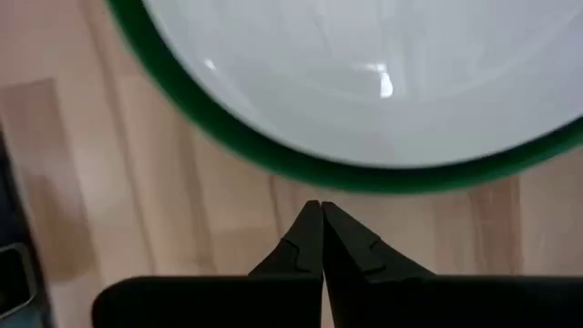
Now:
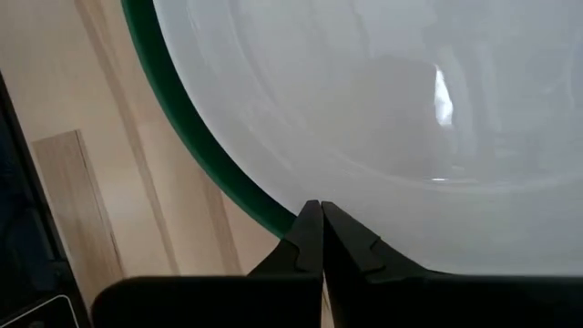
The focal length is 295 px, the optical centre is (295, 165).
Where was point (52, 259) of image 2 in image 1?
[9, 213]
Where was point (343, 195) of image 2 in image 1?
[307, 147]
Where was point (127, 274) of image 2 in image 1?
[91, 229]
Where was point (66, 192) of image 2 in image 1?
[32, 144]
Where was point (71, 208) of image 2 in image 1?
[37, 160]
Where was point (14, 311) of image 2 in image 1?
out of view
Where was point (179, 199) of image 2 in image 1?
[154, 152]
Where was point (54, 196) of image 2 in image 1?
[18, 147]
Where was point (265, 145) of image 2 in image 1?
[241, 99]
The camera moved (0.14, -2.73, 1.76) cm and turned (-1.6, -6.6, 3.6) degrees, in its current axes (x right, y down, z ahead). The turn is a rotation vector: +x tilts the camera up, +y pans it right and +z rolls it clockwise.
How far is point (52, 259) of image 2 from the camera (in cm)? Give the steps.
Match in image 1: (9, 213)
Lens distortion: small
Without the rotation = (9, 213) rotated by (1.6, 6.6, -3.6) degrees = (72, 216)
Parallax in y = 216 − 259 = -43 px
Pixels from centre = 216 − 165 = 51 px
Depth = (focal length × move down − pixels from centre × move ahead) ÷ parallax = (295 × (-2.73) − 51 × 1.76) ÷ (-43) = (-805.35 − 89.76) ÷ (-43) = -895.11 ÷ (-43) = 20.8 cm
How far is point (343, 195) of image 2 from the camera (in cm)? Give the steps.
Match in image 1: (307, 147)
Lens distortion: small
Without the rotation = (307, 147) rotated by (1.6, 6.6, -3.6) degrees = (340, 137)
Parallax in y = 137 − 195 = -58 px
Pixels from centre = 137 − 165 = -28 px
Depth = (focal length × move down − pixels from centre × move ahead) ÷ parallax = (295 × (-2.73) − (-28) × 1.76) ÷ (-58) = (-805.35 − (-49.28)) ÷ (-58) = -756.07 ÷ (-58) = 13.0 cm
